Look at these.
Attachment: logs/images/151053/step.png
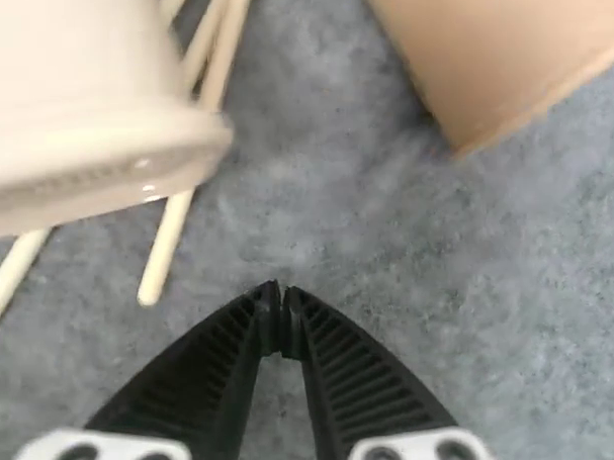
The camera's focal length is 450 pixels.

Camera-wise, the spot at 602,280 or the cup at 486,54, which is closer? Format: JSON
{"value": "cup at 486,54"}

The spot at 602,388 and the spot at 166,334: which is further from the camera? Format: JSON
{"value": "spot at 602,388"}

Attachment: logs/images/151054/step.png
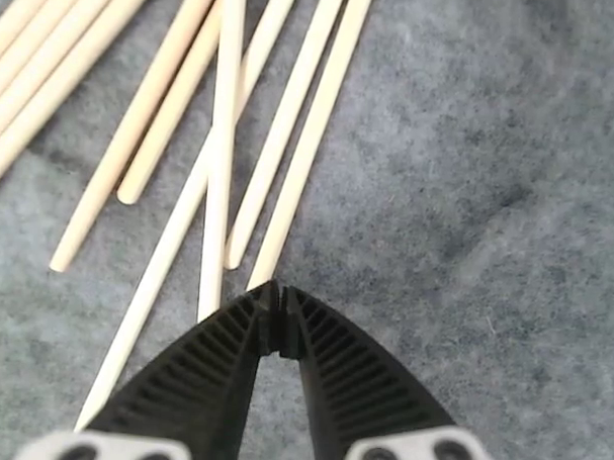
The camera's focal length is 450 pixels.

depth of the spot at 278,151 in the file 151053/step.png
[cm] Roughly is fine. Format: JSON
{"value_cm": 14}

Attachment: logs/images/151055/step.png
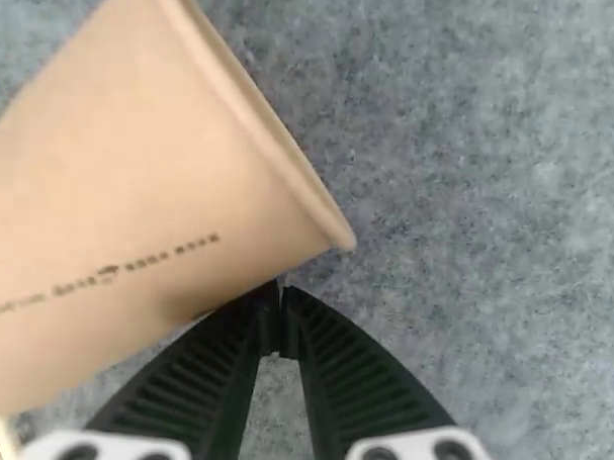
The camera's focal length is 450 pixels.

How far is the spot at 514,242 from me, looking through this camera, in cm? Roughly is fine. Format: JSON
{"value_cm": 15}

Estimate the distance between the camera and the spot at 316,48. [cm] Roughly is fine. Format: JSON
{"value_cm": 14}

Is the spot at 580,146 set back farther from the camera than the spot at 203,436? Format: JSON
{"value": true}

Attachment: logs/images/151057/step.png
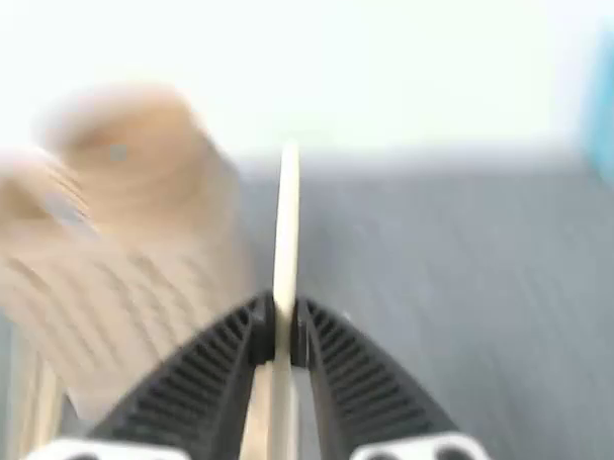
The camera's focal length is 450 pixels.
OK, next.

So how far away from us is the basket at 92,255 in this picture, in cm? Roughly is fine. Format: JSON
{"value_cm": 24}

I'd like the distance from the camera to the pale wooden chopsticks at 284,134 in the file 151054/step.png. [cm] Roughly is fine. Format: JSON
{"value_cm": 13}

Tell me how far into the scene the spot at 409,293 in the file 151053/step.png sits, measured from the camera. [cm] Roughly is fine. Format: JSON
{"value_cm": 15}

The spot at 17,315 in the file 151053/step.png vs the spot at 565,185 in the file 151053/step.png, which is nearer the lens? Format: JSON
{"value": "spot at 17,315 in the file 151053/step.png"}

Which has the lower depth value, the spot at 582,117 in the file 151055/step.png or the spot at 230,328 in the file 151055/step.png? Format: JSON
{"value": "spot at 230,328 in the file 151055/step.png"}

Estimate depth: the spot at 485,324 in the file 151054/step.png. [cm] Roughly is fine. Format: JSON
{"value_cm": 14}

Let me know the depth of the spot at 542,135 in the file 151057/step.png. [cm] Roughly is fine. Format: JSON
{"value_cm": 51}

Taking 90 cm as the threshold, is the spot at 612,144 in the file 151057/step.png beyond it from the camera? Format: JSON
{"value": false}

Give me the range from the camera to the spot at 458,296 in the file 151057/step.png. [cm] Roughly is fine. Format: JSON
{"value_cm": 39}

